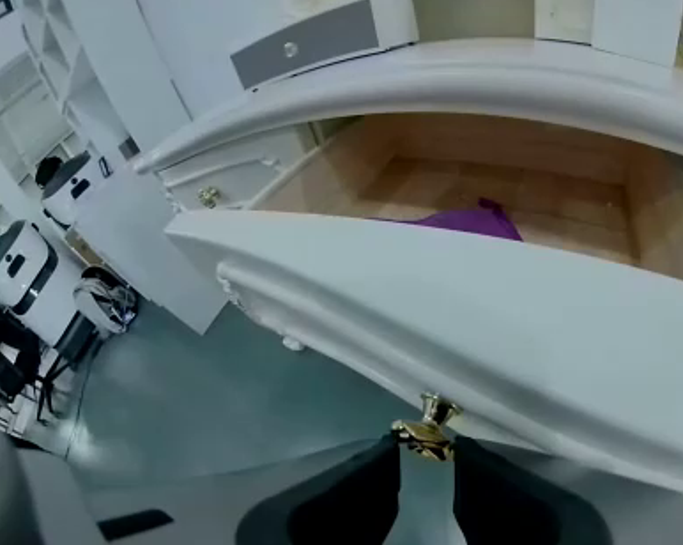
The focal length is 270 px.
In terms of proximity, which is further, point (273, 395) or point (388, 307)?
point (273, 395)

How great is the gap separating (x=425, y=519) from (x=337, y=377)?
51.0 cm

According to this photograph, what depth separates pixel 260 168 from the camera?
0.336 m

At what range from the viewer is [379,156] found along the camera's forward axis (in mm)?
329

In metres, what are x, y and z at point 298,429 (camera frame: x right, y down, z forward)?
(-0.161, 0.488, 0.788)

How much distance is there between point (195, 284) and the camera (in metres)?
1.208

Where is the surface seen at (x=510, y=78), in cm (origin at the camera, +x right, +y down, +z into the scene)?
(8.0, -10.8, 10.8)

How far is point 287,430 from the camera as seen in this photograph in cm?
80.0

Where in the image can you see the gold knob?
[427,425]

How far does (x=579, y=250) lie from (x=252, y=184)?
0.387 m

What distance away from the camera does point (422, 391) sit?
9.7 centimetres

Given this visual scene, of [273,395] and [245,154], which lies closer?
[245,154]

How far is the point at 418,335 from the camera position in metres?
0.084

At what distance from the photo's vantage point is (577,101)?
88 millimetres

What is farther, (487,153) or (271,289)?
(487,153)

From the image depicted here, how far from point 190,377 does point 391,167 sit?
1236 millimetres

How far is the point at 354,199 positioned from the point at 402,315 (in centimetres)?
24.6

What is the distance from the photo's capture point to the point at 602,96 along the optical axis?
0.255 feet
